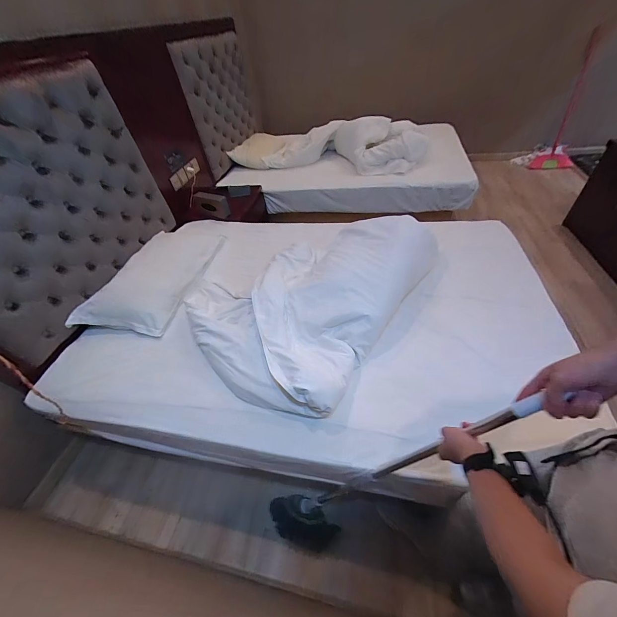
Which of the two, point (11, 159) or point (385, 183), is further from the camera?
point (385, 183)

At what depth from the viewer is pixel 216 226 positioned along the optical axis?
200.2 cm

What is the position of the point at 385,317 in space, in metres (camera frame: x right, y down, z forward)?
(0.319, 0.036, 1.142)

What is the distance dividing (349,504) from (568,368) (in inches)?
41.05

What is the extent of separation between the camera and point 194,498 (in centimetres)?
127.1

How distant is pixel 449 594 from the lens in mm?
971

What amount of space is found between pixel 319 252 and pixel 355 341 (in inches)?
26.28

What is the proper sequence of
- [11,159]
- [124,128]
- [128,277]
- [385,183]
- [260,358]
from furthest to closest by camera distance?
[385,183], [124,128], [128,277], [11,159], [260,358]

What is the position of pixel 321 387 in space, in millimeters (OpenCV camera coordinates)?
(39, 241, 842)

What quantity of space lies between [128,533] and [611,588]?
1.63 m

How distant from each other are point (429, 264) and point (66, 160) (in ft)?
6.05

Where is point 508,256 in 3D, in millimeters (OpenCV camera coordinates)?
(983, -255, 1350)

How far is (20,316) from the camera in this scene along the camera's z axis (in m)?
1.13

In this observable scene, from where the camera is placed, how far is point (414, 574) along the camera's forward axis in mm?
1008

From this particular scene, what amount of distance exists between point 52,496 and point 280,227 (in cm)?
192.2

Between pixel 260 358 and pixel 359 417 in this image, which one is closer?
pixel 359 417

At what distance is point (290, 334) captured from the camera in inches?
42.98

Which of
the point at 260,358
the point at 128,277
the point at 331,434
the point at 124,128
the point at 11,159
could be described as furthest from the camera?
the point at 124,128

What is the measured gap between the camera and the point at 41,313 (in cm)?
120.2

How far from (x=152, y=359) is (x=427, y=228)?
57.97 inches

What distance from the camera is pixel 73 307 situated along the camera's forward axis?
1.33 meters

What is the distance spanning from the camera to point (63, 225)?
4.313 feet
